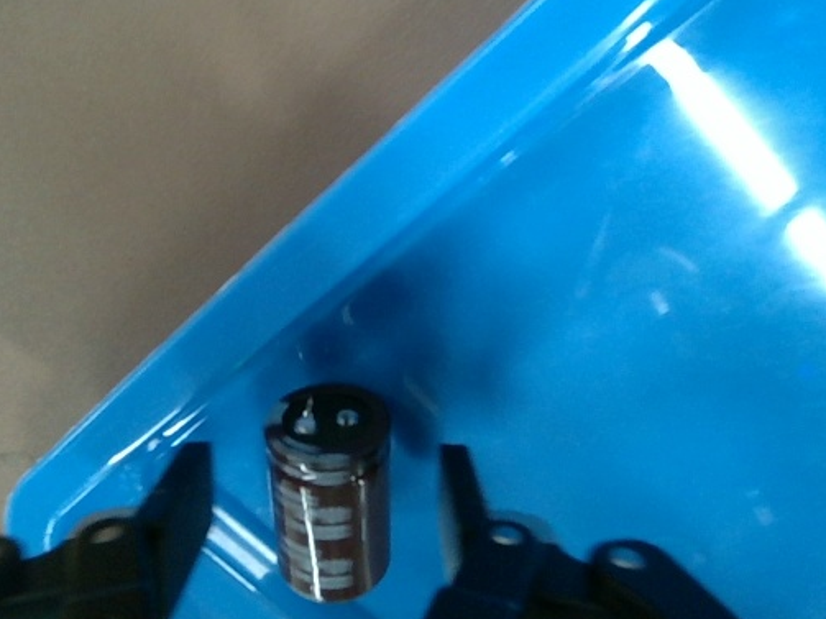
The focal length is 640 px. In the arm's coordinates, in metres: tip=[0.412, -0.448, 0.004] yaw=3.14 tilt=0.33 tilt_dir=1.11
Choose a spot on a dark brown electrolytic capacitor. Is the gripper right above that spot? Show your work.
Dark brown electrolytic capacitor: at (329, 486)
Spot straight below the gripper: (323, 497)
Gap right in the picture ≈ 0.008 m
Gap up in the picture ≈ 0.027 m
Picture right, in the arm's axes = (cos(yaw), sin(yaw)) = (cos(3.14), sin(3.14)) = (-1.000, 0.002)
Picture up, in the arm's axes = (-sin(yaw), cos(yaw)) = (-0.002, -1.000)
Move = gap right · picture right + gap up · picture up = 0.008 · (-1.000, 0.002) + 0.027 · (-0.002, -1.000) = (-0.008, -0.027) m
Target = tip + move = (0.412, -0.448) + (-0.008, -0.027) = (0.404, -0.475) m
Length of the move = √((-0.008)² + (-0.027)²) = 0.028 m
Lined up (within 0.02 m)? 0.028 ≥ 0.02, so no
